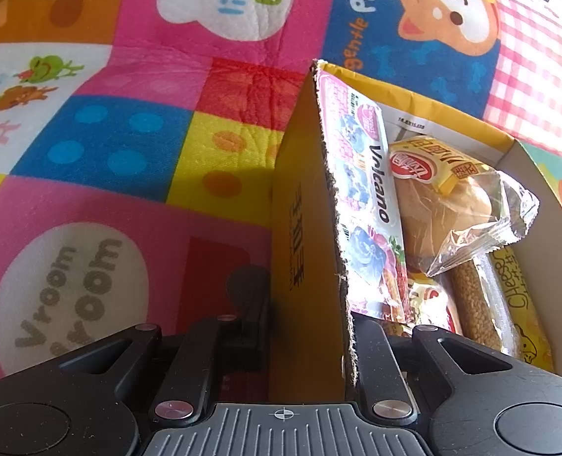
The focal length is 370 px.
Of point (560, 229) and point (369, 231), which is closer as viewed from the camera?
point (369, 231)

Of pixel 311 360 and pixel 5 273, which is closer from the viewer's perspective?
pixel 311 360

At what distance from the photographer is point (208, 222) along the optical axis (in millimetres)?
192

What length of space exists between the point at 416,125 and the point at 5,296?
0.779 ft

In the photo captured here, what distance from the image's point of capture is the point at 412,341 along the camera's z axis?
0.293 feet

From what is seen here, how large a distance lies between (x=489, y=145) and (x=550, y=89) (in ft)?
0.949

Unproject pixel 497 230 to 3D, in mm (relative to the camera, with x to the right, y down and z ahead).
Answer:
(94, 2, 141)

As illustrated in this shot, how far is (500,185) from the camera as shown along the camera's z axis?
0.142 m

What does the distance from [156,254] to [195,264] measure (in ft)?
0.064

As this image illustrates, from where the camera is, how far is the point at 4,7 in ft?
0.814

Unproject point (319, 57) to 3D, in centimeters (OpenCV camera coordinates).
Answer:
(3.6, -16.1, 32.3)

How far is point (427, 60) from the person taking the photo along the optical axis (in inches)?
13.05

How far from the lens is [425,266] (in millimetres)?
143

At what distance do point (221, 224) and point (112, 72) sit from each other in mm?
189

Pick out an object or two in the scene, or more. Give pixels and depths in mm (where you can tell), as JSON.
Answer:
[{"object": "cheese stick pack", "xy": [518, 292], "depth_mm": 170}, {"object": "yellow cardboard box", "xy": [296, 183]}, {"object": "wrapped bun", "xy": [454, 203], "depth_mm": 143}]

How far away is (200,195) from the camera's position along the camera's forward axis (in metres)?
0.201

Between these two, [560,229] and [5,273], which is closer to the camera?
[5,273]

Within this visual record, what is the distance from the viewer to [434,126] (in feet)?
0.674
